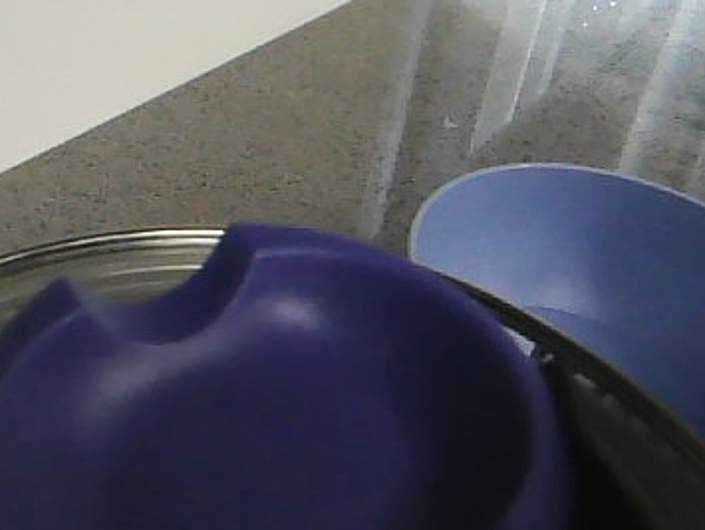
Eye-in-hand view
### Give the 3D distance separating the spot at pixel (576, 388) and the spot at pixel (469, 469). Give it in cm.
1.4 centimeters.

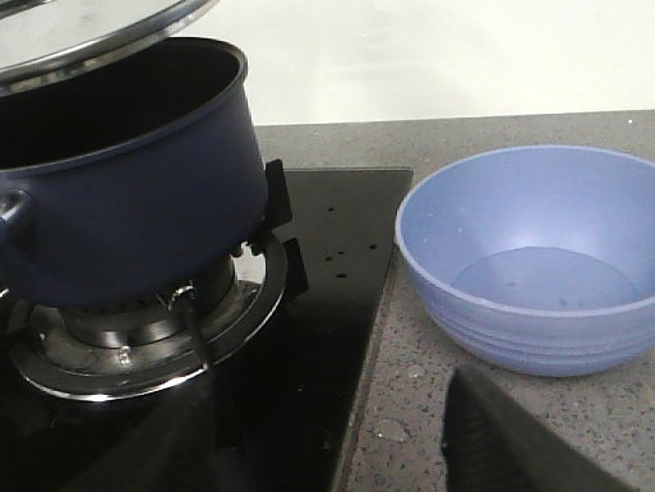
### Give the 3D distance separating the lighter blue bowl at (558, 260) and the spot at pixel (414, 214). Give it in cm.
9.8 centimeters.

